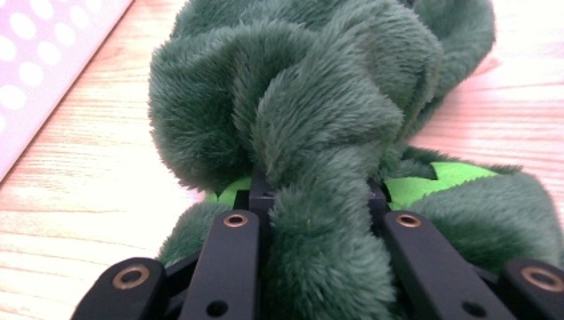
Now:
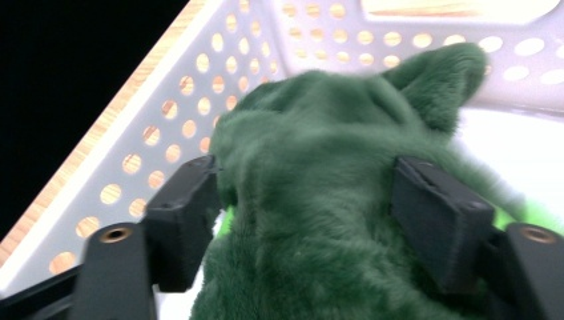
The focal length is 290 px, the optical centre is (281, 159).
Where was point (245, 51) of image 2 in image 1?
out of view
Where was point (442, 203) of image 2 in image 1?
on the gripper
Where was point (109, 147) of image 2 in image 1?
out of view
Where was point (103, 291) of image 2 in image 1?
on the gripper
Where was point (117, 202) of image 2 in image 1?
out of view
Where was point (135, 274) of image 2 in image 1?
on the gripper
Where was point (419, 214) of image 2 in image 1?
on the gripper
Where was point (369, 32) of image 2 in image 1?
out of view
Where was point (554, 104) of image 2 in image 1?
out of view
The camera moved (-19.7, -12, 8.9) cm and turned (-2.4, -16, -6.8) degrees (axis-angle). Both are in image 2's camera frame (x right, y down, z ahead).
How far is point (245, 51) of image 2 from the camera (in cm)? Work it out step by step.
Same point in image 1: out of view, so can't triangulate
Estimated depth ≈ 16.9 cm
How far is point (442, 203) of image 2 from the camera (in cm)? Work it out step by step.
Same point in image 1: it moves with the camera, so can't triangulate
Estimated depth ≈ 7.0 cm
